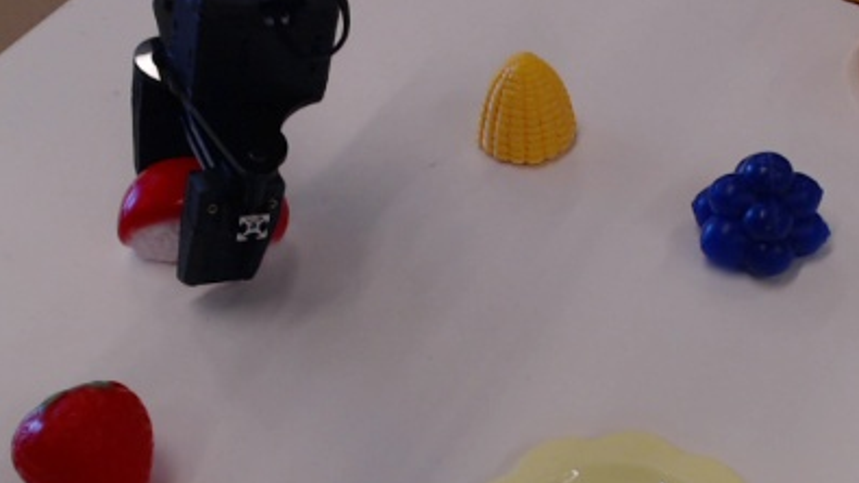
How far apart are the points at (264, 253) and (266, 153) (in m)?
0.048
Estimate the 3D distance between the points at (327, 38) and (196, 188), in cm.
6.5
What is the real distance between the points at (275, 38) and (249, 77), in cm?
1.6
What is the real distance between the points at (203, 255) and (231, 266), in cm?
2.1
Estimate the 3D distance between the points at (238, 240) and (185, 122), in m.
0.046
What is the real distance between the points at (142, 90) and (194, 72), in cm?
5.4
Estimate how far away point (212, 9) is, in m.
0.406
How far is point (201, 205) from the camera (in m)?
0.426
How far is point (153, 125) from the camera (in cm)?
48.0
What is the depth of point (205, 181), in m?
0.424
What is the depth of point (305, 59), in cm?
43.7
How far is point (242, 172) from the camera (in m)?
0.413
